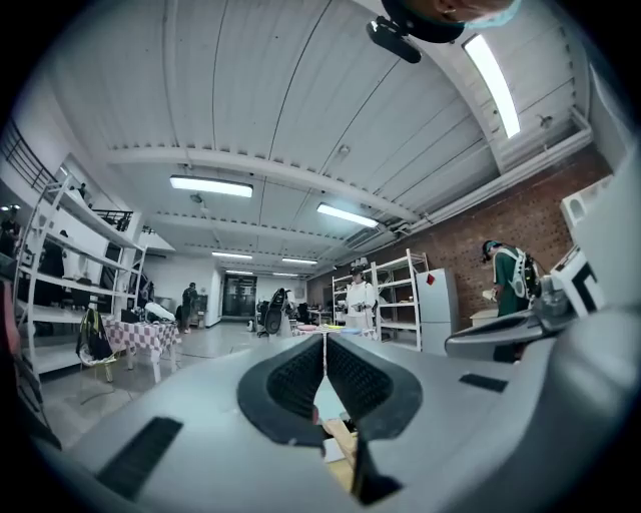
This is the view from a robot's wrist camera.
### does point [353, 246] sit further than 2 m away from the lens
Yes

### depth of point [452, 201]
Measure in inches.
The camera is 101.2 in from point [452, 201].

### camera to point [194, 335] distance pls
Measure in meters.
Roughly 3.424 m.

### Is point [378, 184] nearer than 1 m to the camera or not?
No

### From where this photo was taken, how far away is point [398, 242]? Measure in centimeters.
371.9 cm from the camera.

